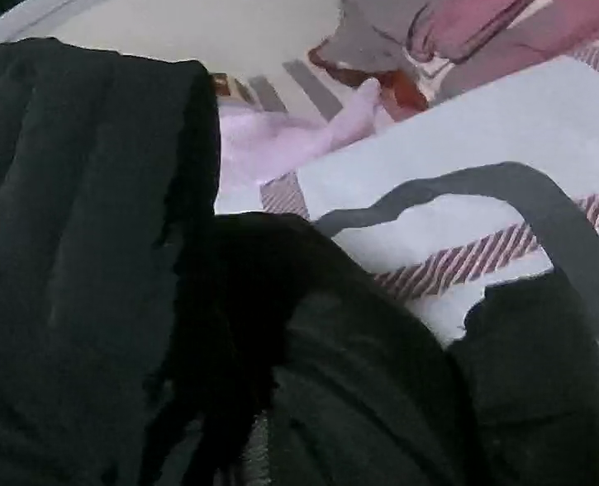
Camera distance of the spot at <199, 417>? 13.6 cm, roughly.
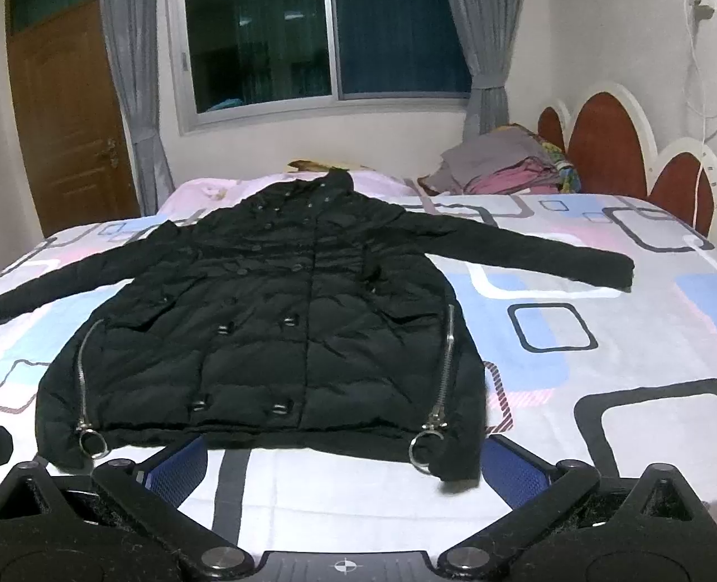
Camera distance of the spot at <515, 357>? 43.5 cm, roughly.
